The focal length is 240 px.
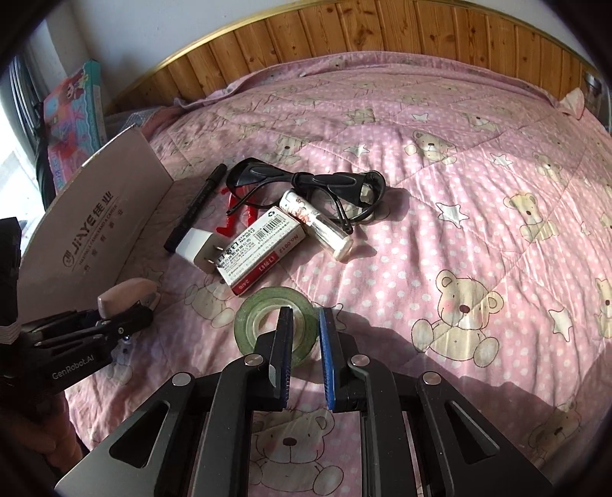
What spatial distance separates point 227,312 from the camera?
0.527 ft

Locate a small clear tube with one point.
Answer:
(321, 226)

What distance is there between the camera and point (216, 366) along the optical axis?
5.40 inches

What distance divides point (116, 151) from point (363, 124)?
1.061ft

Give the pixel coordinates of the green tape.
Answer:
(275, 325)

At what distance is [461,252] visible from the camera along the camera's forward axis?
0.457ft

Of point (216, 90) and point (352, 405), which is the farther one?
point (216, 90)

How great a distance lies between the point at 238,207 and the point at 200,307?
96 millimetres

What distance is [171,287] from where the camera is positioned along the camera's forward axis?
0.191 m

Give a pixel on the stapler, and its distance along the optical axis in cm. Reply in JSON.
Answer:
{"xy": [126, 294], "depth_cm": 15.0}

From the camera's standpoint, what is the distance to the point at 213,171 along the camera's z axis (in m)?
0.272

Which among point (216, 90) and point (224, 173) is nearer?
point (224, 173)

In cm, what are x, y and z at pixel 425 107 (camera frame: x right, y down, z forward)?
(18.6, -22.1, 27.1)

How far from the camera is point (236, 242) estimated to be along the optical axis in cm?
18.2

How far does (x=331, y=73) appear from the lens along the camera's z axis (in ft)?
1.455

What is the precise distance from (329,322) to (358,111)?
313 millimetres

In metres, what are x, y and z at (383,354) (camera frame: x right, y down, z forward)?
(0.046, 0.057, 0.119)

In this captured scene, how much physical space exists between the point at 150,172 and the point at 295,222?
0.832ft

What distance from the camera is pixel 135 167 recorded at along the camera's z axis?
243 millimetres
